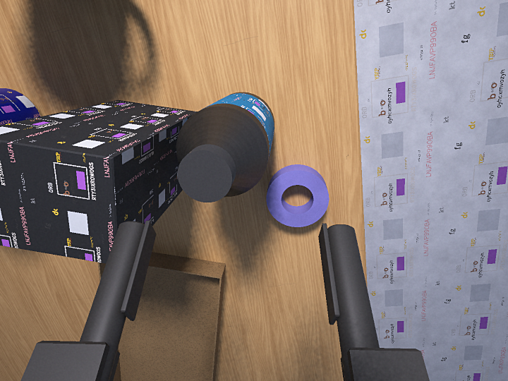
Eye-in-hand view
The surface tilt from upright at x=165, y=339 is 90 deg.
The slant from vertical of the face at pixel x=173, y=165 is 0 deg.
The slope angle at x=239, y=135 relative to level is 58 deg.
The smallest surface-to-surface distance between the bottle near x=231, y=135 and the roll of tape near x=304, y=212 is 27 millimetres.
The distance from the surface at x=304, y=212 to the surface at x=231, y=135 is 155 millimetres.
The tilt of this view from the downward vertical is 23 deg.
